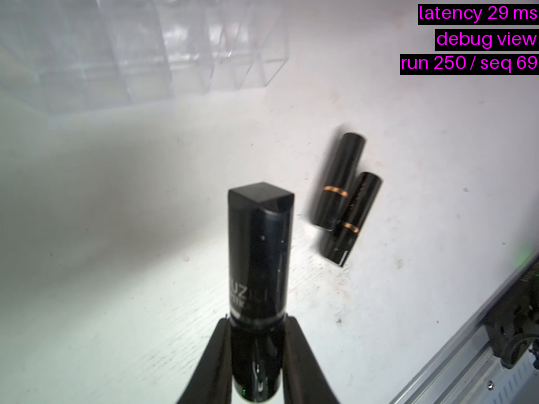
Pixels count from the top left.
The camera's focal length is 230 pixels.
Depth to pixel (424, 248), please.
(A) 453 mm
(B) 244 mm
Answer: (B)
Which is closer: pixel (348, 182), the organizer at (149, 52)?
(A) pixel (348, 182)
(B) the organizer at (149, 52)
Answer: (B)
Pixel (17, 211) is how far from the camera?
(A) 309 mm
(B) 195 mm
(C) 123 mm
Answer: (C)
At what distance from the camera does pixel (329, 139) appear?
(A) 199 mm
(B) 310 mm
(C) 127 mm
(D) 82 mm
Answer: (A)
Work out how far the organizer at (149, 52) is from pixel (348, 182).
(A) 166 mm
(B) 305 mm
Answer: (A)
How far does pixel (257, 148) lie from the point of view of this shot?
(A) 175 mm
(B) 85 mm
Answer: (A)
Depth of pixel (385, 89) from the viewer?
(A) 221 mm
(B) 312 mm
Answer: (A)
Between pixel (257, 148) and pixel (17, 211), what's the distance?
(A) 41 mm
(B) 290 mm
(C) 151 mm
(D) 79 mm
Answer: (C)
